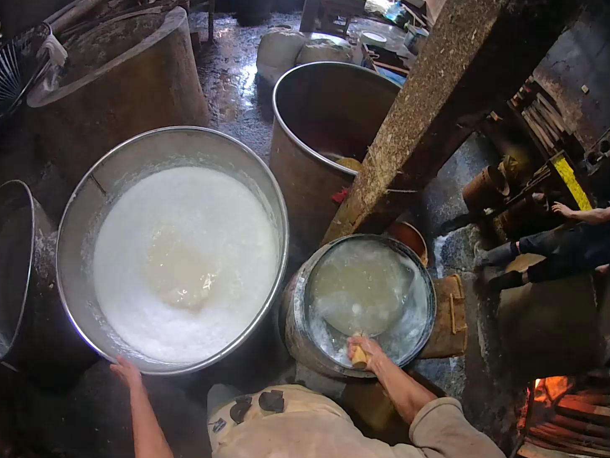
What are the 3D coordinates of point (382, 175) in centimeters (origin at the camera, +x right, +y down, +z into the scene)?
(19.0, -13.2, 60.5)

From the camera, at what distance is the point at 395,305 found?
0.70 m

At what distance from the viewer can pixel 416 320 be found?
2.272 feet

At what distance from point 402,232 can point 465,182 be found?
1198 millimetres

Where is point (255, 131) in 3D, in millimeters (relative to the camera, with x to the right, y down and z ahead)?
(-369, -709, 1774)

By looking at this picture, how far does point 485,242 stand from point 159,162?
2301mm

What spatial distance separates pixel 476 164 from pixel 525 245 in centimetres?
134.4

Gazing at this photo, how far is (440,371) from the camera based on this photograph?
4.096 feet

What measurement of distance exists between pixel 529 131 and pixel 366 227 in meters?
2.14

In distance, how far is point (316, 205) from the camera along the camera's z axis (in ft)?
3.46

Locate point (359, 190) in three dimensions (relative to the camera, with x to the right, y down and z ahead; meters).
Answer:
(0.163, -0.115, 0.761)

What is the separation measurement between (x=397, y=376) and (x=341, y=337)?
8.37 inches

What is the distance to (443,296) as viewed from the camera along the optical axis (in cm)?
94.8

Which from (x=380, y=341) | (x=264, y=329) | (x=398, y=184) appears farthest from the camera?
(x=264, y=329)

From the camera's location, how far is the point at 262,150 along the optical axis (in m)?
1.72

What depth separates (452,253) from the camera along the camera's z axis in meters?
1.66

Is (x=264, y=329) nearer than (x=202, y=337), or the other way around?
(x=202, y=337)

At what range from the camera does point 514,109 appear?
165.2cm

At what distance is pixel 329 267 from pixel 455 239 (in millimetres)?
1423

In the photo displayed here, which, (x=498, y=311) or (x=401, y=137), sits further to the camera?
(x=498, y=311)

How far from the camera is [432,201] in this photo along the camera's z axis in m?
1.79

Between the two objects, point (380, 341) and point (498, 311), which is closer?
point (380, 341)

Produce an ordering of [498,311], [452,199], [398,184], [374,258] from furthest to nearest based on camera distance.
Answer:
[452,199], [498,311], [374,258], [398,184]
